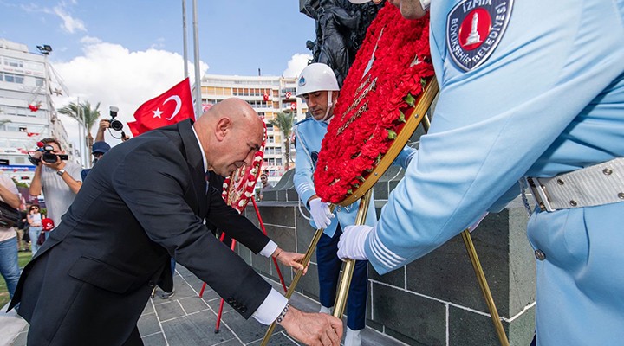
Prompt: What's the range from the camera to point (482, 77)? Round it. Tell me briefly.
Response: Estimated at 0.9 m.

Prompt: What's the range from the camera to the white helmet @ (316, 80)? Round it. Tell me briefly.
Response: Estimated at 2.4 m.

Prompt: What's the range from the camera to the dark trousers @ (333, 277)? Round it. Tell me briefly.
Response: Estimated at 2.6 m.

